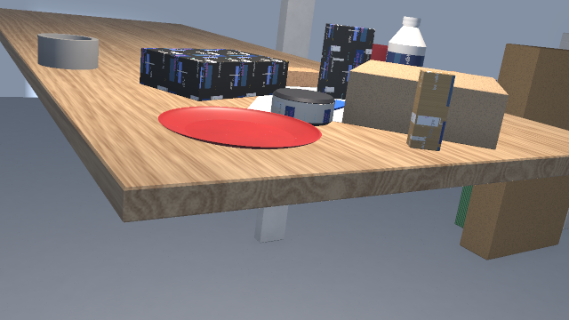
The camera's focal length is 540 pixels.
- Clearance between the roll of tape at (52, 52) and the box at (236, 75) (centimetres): 13.4
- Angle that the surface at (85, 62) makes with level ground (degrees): 90
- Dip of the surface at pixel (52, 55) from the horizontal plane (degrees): 90
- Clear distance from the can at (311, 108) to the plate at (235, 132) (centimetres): 1.5
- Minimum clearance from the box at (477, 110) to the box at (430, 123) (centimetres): 4.4
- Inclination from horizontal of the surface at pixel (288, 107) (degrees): 90
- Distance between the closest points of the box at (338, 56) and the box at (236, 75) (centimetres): 6.4
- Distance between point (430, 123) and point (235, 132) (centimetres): 23.3
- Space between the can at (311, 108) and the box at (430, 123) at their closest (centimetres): 10.6
